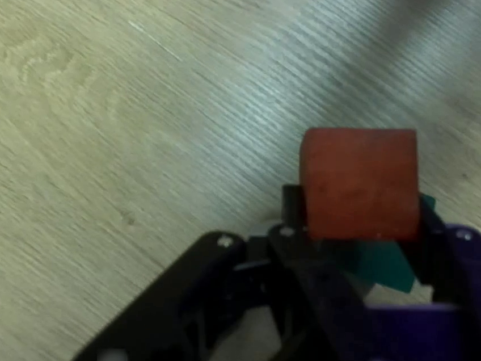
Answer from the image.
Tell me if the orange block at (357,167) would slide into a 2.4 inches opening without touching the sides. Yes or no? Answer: Yes
